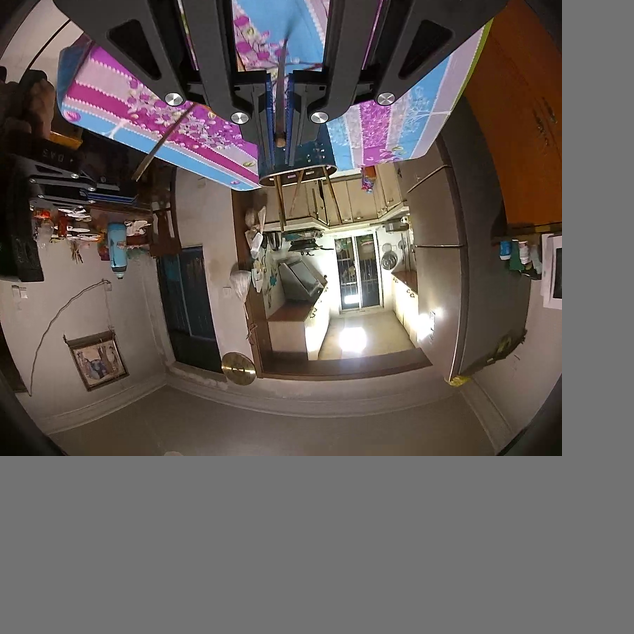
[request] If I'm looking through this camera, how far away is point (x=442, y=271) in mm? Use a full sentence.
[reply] In this image, the depth of point (x=442, y=271) is roughly 823 mm.
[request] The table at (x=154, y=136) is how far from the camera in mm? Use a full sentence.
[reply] Seen from the camera, the table at (x=154, y=136) lies at a depth of 404 mm.
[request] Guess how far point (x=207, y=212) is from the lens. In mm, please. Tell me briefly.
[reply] Point (x=207, y=212) has a depth from the camera of 1826 mm.
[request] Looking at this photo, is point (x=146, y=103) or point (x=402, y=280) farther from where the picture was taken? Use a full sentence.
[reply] Between point (x=146, y=103) and point (x=402, y=280), the one lying at greater depth is point (x=402, y=280).
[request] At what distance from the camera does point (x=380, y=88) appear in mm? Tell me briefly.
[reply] The z-distance from the camera to point (x=380, y=88) is 62 mm.
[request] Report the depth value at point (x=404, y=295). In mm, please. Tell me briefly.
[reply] The distance between the lens and point (x=404, y=295) is 2322 mm.
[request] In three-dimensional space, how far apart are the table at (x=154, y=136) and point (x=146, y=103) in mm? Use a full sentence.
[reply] Measured in 3D, the distance from the table at (x=154, y=136) to point (x=146, y=103) is 122 mm.
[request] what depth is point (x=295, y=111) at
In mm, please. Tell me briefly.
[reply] The picture puts point (x=295, y=111) at a depth of 79 mm.
